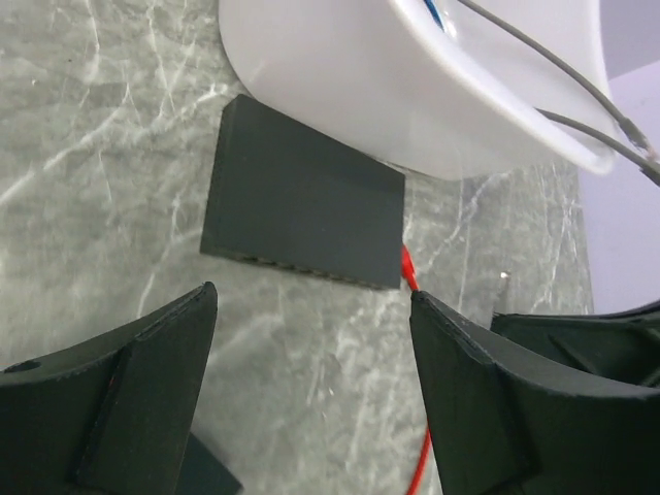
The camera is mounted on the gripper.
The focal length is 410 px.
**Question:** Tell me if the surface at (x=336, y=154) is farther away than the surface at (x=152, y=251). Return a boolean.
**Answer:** true

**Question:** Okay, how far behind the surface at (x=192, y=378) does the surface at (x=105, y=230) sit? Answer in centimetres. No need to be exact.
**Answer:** 9

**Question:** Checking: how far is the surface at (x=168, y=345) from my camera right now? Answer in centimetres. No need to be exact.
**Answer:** 10

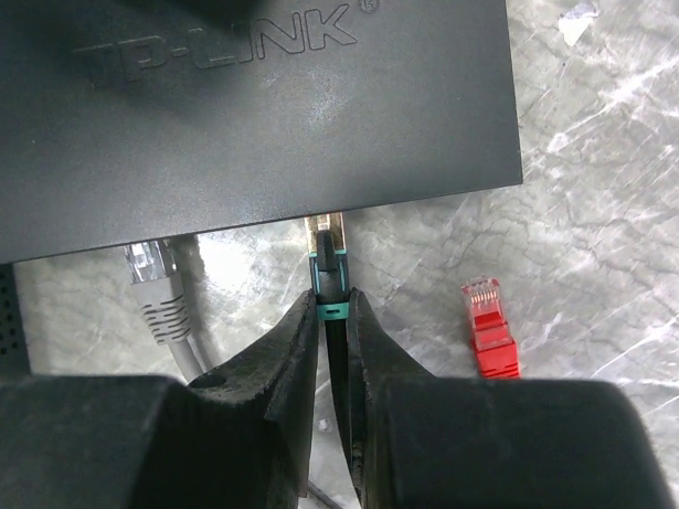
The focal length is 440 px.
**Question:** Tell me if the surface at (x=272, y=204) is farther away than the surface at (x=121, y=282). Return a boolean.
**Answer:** false

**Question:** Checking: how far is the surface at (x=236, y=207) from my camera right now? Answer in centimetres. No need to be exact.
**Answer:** 12

